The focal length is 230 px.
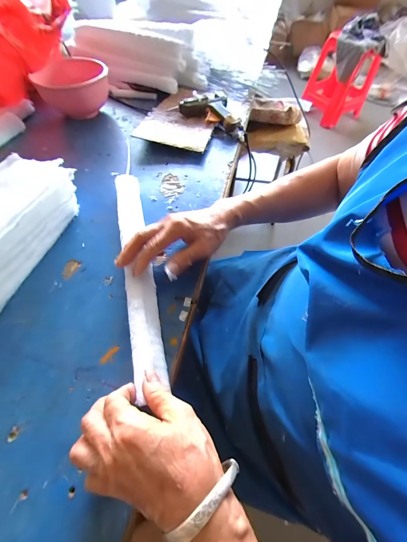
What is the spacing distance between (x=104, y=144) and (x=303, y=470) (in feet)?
1.939

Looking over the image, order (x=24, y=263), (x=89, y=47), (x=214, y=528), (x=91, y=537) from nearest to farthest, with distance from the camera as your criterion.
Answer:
1. (x=214, y=528)
2. (x=91, y=537)
3. (x=24, y=263)
4. (x=89, y=47)

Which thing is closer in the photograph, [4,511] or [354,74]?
[4,511]

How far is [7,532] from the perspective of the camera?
0.600 ft

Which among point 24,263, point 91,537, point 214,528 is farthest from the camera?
point 24,263

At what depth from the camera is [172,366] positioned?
25.0 centimetres

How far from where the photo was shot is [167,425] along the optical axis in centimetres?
17.1

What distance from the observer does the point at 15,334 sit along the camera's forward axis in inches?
10.31

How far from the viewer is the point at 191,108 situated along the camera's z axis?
499mm

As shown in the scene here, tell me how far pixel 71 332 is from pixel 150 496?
182 mm

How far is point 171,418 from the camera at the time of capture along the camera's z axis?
177 mm

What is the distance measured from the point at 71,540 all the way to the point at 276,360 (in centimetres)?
22.0

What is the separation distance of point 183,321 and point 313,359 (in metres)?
0.153

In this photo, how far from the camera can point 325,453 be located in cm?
15.3

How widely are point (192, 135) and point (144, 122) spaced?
11.1cm

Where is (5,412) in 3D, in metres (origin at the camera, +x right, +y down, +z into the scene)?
(-0.194, 0.139, 0.225)

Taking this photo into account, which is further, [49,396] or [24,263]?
[24,263]

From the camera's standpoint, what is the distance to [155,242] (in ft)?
0.868

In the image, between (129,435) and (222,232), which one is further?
(222,232)

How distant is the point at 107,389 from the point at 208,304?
0.818 ft

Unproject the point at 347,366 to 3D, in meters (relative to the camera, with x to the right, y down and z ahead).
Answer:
(0.087, 0.058, 0.139)

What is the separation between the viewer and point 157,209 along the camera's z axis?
374 mm

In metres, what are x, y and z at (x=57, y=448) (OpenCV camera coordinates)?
(-0.135, 0.164, 0.212)
